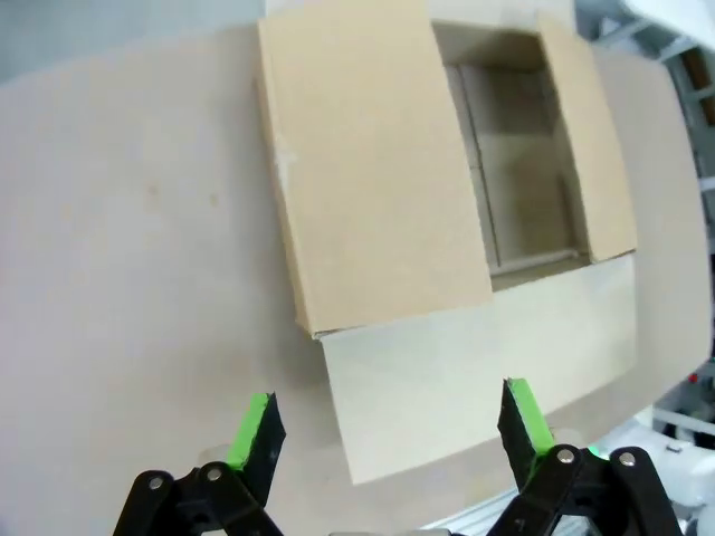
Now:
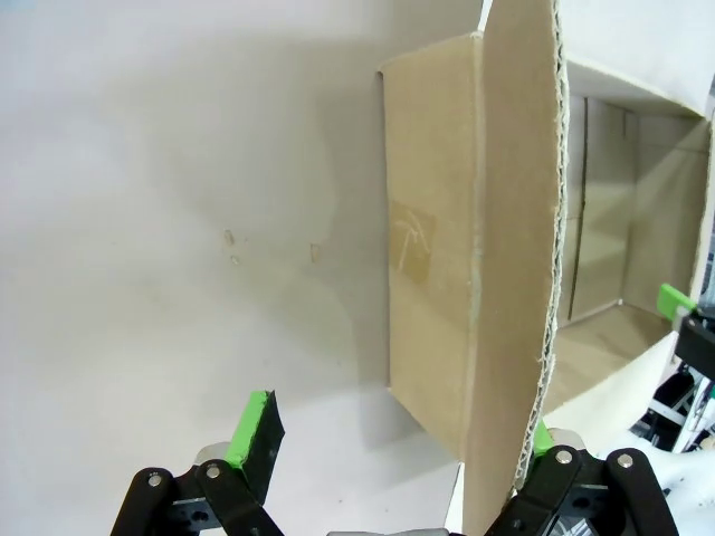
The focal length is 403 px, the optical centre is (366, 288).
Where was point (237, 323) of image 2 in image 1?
[163, 252]
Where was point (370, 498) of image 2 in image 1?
[305, 450]
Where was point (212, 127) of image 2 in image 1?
[148, 126]
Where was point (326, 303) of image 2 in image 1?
[229, 238]
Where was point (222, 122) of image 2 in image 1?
[154, 122]
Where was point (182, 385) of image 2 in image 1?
[125, 302]
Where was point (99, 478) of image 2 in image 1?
[63, 387]
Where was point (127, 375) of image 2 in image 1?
[89, 292]
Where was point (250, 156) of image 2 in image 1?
[171, 141]
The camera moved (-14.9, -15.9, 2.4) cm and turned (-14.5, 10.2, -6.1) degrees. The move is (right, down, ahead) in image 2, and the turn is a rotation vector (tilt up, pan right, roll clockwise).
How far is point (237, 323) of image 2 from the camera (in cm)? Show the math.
In image 1: (163, 252)
Lens distortion: too large to triangulate
Depth by eye: about 25.9 cm
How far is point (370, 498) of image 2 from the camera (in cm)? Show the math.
In image 1: (305, 450)
Lens distortion: too large to triangulate
Depth by eye: about 37.4 cm
